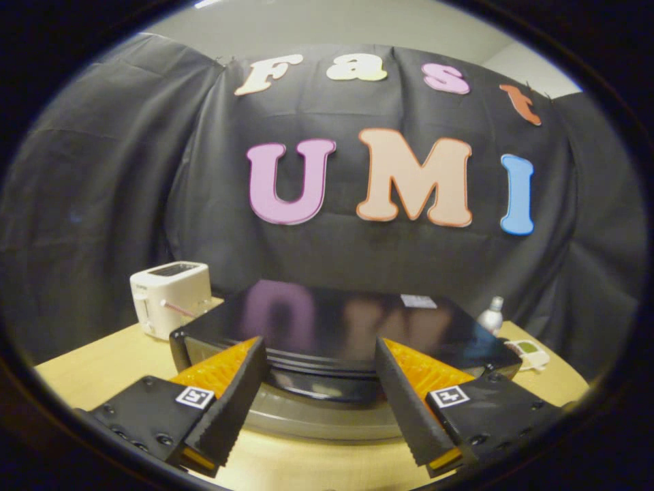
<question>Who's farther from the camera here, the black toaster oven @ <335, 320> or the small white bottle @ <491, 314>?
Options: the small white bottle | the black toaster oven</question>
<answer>the small white bottle</answer>
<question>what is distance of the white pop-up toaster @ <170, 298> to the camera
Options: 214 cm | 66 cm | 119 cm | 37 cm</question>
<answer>37 cm</answer>
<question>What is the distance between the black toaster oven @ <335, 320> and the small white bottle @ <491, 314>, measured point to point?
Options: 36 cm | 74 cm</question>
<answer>36 cm</answer>
